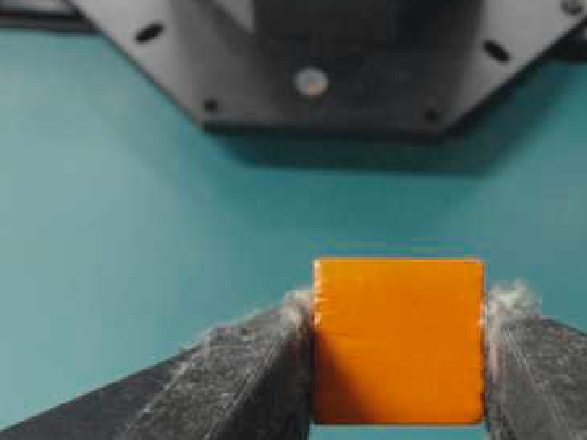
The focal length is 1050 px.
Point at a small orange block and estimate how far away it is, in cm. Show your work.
Location: (396, 342)
Edge pixels: (397, 424), (399, 259)
Apparent size = sqrt((399 - 397)**2 + (424 - 259)**2) = 165 px
Actual size ~ 2.5 cm
Distance from the camera = focal length * actual size / apparent size = 1050 * 2.5 / 165 = 15.9 cm
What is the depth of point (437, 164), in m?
0.363
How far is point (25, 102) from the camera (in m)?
0.356
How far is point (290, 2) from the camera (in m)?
0.334
